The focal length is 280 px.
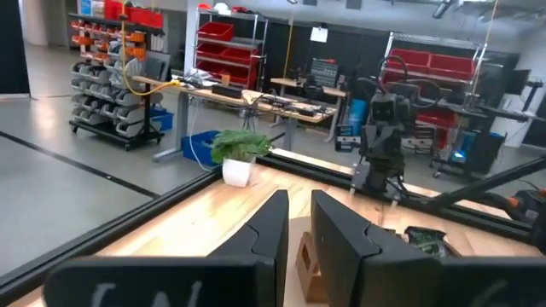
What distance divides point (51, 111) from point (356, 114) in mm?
4199

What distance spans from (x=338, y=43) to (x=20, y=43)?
442.3 centimetres

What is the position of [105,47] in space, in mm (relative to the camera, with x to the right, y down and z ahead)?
(-1669, -1068, 2687)

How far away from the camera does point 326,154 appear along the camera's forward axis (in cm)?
373.2

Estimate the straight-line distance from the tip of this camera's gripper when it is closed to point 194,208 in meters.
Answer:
0.47

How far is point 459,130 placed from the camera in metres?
3.55

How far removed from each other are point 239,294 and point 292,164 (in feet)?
2.60

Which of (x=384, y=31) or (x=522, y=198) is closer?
(x=522, y=198)

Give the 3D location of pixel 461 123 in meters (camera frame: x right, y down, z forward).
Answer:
(2.391, -0.421, 3.521)

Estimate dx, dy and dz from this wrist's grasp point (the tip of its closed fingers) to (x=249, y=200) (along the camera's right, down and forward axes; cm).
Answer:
(-6.6, 7.9, 49.6)

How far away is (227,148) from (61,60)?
21.922ft

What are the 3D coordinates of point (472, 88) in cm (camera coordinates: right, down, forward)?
(256.2, -88.1, 355.5)

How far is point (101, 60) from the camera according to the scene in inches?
106.04

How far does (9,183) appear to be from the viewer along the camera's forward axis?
1977mm

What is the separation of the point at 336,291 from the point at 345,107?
4261 millimetres

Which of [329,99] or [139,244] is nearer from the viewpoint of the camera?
[139,244]

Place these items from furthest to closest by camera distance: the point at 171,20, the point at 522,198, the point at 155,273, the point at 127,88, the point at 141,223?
the point at 171,20
the point at 127,88
the point at 522,198
the point at 141,223
the point at 155,273

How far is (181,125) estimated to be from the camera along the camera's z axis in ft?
9.71

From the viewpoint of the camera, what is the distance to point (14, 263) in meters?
1.36

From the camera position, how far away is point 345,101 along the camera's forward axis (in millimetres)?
4103

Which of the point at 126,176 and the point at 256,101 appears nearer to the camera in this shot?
the point at 256,101

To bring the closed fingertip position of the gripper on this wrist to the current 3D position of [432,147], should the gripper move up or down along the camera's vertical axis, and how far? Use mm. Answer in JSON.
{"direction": "up", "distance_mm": 34}

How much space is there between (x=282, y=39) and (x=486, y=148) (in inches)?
133.17

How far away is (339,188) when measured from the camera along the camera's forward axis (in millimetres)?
739

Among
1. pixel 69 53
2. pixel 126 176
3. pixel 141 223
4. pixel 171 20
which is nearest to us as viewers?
pixel 141 223

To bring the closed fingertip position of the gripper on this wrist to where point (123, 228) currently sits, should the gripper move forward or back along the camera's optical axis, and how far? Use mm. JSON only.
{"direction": "forward", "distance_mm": 328}

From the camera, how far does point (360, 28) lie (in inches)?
171.06
